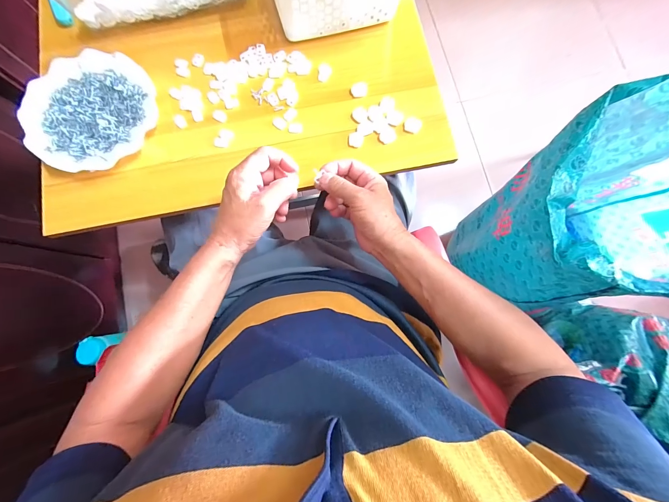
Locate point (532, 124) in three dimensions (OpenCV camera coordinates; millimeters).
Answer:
(709, -454, 1031)

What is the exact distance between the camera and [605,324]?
2.028 ft

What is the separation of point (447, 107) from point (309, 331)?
99.8 cm

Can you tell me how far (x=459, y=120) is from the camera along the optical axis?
98.9cm

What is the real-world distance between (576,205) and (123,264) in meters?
1.201

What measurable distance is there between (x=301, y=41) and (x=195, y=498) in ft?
1.788

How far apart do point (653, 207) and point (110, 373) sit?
2.673ft

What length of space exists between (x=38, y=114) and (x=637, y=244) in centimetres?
102.9

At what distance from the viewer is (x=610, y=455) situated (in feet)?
0.656

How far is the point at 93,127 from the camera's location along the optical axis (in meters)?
0.412

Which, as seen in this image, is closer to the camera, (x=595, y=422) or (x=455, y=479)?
(x=455, y=479)

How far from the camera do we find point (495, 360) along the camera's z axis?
1.046ft

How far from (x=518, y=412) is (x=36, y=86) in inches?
29.22

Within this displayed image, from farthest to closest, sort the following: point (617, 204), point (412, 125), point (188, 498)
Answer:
1. point (617, 204)
2. point (412, 125)
3. point (188, 498)

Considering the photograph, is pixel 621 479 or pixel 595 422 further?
pixel 595 422

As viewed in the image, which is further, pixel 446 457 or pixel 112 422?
pixel 112 422

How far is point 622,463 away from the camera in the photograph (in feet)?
0.637

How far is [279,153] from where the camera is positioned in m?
0.342

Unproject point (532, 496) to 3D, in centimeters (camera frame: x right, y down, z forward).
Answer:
(11.5, 14.2, 16.7)

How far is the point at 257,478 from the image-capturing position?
174mm

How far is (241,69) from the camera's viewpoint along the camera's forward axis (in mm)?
445

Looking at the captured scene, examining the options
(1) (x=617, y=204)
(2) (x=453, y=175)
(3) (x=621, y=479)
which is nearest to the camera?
(3) (x=621, y=479)

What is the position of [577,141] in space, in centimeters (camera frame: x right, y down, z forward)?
(26.3, -11.8, 31.3)
